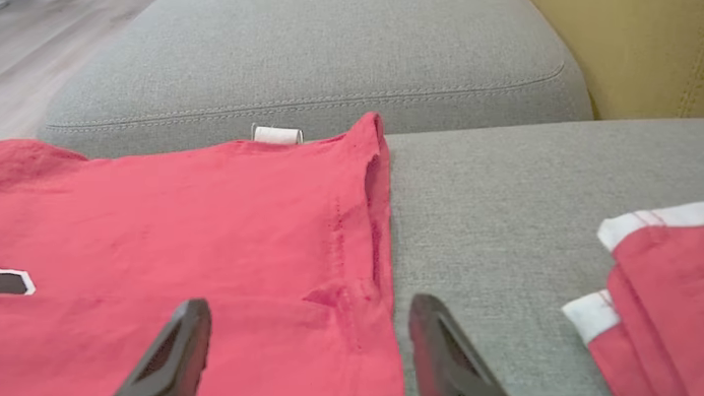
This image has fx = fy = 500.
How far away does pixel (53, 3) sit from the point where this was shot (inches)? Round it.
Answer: ~105 inches
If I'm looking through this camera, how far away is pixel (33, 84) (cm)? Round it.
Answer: ~162 centimetres
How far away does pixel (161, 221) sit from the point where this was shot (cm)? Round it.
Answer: ~23 centimetres
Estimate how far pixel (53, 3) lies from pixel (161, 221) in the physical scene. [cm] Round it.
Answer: ~305 centimetres
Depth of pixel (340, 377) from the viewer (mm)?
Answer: ~136 millimetres
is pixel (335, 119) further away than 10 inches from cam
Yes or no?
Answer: yes
